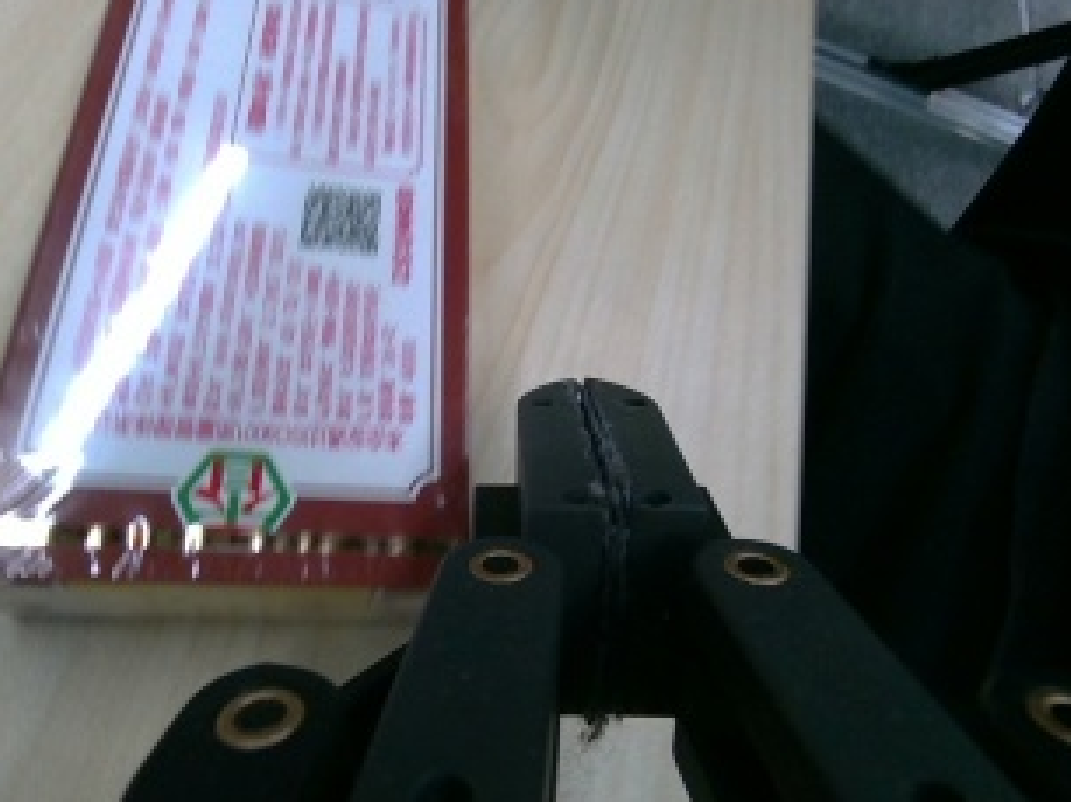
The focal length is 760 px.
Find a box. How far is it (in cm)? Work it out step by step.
Location: (246, 274)
Endpoints: (22, 297), (467, 297)
Size in the image = 467 − 22 = 445 px
Real size ≈ 5.7 cm
Depth = focal length × real size / size in the image = 760 × 5.7 / 445 = 9.7 cm
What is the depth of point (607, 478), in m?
0.08
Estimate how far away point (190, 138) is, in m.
0.11
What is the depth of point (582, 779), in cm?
11.2
